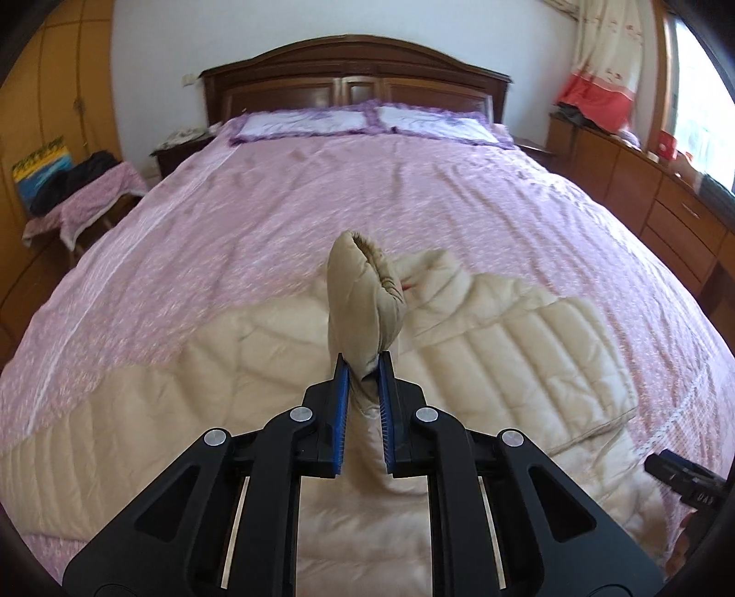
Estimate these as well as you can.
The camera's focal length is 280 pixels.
- Could you estimate how far the dark wooden headboard at [357, 73] is from the camera (inches)? Format: JSON
- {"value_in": 52.3}
- For this image, determine the depth of the point at [140, 187]. Report lengths in inches. Format: JSON
- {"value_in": 44.5}
- Is the bed at [368, 183] set back farther from the camera than the point at [399, 492]? Format: JSON
- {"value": true}
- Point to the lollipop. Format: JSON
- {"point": null}
